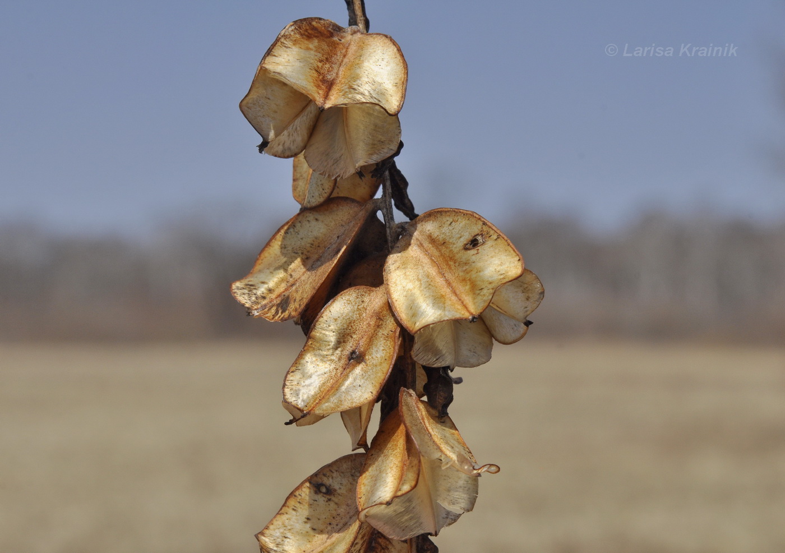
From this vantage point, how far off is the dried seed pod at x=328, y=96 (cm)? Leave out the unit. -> 11.7
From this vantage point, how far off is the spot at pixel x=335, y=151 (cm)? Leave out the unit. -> 12.1
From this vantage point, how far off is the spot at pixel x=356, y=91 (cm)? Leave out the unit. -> 11.5
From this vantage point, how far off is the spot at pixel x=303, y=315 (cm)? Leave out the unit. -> 12.6
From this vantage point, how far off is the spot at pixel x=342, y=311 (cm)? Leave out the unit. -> 11.6
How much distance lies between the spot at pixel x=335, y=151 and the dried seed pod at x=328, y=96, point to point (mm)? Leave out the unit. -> 7
